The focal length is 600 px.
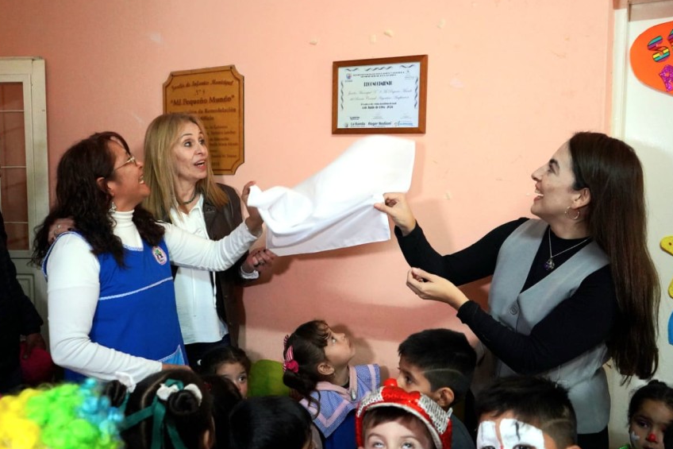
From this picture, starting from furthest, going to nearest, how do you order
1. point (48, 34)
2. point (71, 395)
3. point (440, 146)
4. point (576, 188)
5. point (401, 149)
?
point (48, 34) > point (440, 146) > point (401, 149) > point (576, 188) > point (71, 395)

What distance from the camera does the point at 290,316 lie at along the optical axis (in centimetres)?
275

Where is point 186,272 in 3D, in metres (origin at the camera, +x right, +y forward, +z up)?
(-0.59, 2.34, -0.19)

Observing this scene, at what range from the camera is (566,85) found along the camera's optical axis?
82.0 inches

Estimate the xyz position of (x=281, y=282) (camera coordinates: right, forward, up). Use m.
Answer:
(-0.25, 2.76, -0.27)

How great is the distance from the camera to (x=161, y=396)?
4.26 ft

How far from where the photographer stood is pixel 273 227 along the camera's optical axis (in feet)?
6.61

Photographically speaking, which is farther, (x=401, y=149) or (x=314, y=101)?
(x=314, y=101)

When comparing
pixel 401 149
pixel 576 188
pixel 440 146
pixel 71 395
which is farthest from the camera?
pixel 440 146

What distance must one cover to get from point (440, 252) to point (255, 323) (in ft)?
3.25

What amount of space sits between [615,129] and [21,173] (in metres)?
3.05

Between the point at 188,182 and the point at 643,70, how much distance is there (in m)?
1.73

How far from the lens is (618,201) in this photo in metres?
1.57

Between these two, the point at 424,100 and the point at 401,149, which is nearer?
the point at 401,149

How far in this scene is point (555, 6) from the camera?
209 centimetres

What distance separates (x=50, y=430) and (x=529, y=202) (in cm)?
170

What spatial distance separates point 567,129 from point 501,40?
41 cm

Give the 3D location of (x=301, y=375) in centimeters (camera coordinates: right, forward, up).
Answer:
(-13, 217, -55)

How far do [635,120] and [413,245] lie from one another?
0.95 metres

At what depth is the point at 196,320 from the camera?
7.76 feet

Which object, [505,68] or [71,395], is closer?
[71,395]

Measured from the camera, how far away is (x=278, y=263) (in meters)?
2.76

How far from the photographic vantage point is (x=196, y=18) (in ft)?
9.29
